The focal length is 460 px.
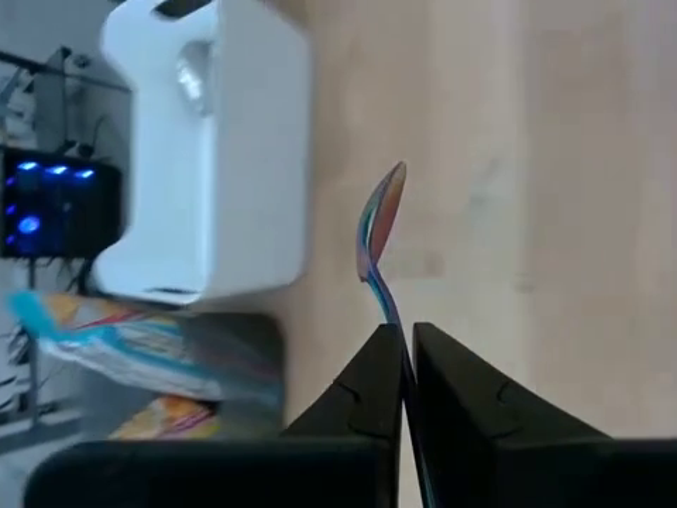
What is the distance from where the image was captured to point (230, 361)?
28.9 centimetres

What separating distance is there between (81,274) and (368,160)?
2.63 m

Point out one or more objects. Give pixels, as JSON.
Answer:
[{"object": "spoon", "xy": [378, 236]}]

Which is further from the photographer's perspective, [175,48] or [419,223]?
[175,48]

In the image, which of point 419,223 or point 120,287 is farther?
point 120,287

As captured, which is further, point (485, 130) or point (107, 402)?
point (107, 402)

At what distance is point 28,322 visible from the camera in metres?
0.27

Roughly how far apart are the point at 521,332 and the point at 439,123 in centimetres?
12.0

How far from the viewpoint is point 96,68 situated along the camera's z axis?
100.92 inches

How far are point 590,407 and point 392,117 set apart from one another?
0.18 m

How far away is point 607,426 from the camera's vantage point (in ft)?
0.63

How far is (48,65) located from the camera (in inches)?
107.45

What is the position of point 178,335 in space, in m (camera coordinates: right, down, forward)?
(-0.089, 0.046, 0.259)

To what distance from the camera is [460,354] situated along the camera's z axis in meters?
0.09

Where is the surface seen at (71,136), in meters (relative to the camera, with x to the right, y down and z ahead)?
(-1.495, -0.661, 2.620)

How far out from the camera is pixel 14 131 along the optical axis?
117.60 inches

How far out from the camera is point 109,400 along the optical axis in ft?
1.18

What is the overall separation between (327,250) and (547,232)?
13.9cm
